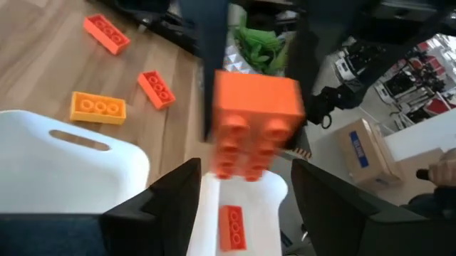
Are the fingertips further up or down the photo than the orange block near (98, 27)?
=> Down.
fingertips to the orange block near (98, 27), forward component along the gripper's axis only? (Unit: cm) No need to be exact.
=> About 31cm.
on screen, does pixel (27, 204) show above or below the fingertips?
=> Below.
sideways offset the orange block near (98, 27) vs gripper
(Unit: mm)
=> Left: 223mm.
